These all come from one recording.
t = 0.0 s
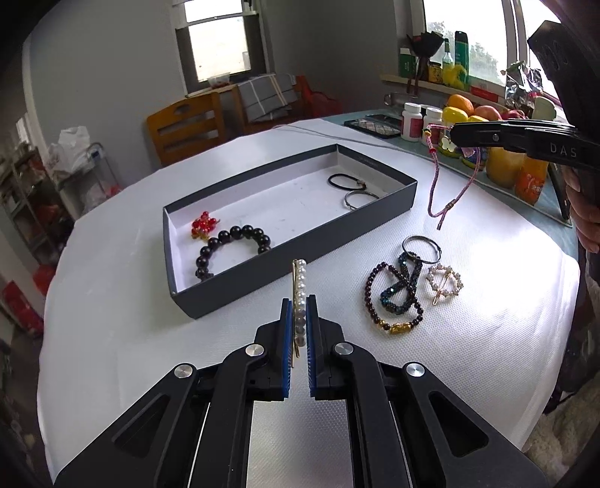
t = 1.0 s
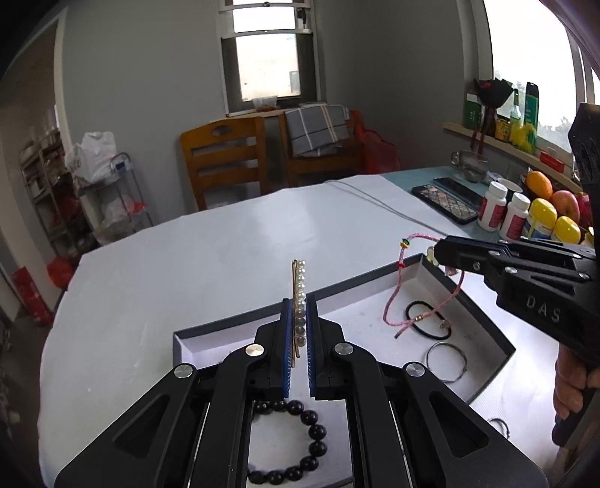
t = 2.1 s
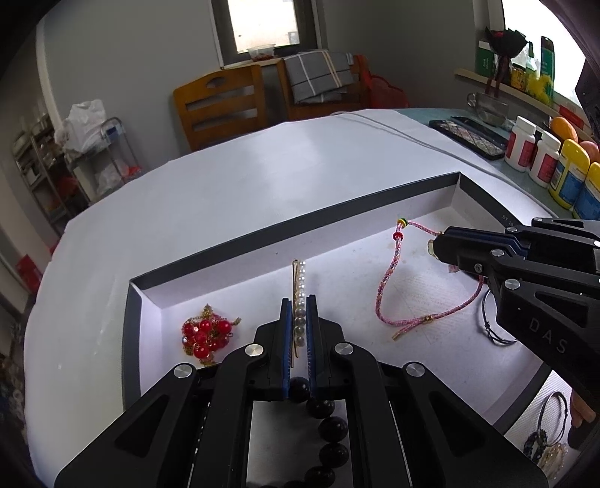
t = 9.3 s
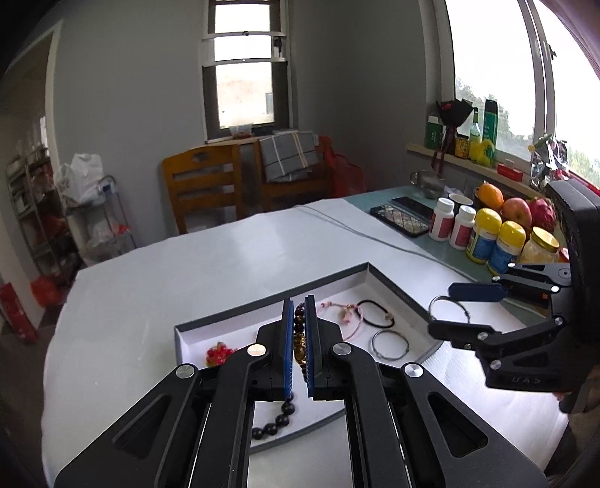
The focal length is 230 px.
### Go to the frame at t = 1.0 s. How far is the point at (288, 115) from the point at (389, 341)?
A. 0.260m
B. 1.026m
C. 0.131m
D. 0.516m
B. 1.026m

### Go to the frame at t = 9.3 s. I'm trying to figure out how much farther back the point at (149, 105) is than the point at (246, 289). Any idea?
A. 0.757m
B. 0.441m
B. 0.441m

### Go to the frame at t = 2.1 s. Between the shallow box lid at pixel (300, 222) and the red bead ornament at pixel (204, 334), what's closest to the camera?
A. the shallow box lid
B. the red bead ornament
B. the red bead ornament

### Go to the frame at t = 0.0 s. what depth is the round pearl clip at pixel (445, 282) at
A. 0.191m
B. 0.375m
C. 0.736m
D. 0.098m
A. 0.191m

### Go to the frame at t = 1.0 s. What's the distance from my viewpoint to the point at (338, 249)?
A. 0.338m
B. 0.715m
A. 0.338m

